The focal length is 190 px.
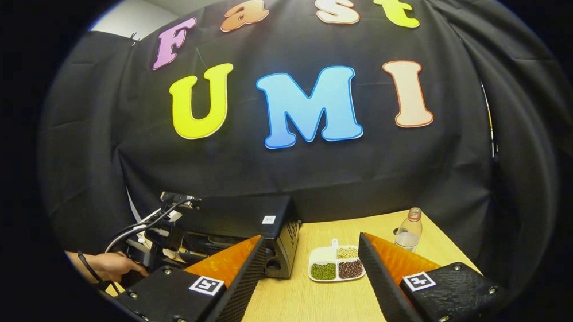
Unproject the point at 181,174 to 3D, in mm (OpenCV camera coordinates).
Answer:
(-465, 64, 710)

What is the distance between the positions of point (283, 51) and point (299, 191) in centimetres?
57.4

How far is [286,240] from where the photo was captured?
41.9 centimetres

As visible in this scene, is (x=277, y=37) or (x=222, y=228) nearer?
(x=222, y=228)

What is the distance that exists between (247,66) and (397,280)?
0.710 m

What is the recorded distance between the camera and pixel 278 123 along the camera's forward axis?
0.600 m

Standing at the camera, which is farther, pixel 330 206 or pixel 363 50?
pixel 330 206

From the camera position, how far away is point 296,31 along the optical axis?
0.508 m

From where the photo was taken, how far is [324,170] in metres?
0.617

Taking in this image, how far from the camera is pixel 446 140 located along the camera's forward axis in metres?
0.482

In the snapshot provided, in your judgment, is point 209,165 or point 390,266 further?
point 209,165

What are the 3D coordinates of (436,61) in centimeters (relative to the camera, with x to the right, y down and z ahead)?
(54.9, -43.9, 41.4)

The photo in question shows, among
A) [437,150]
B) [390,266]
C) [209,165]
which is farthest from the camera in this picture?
[209,165]

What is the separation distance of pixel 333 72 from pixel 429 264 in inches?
24.13

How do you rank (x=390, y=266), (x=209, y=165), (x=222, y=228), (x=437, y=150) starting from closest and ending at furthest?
(x=390, y=266)
(x=222, y=228)
(x=437, y=150)
(x=209, y=165)

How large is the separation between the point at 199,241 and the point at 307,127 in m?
0.509

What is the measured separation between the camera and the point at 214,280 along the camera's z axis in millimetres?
71

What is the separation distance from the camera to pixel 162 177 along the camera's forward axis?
0.720m

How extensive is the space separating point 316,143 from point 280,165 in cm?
15.1

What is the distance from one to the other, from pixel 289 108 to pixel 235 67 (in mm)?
282

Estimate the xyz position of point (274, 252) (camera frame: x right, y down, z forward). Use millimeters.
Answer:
(-32, 233, 367)

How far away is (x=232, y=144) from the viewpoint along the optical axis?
64.9 centimetres

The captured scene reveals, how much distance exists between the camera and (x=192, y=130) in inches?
25.60
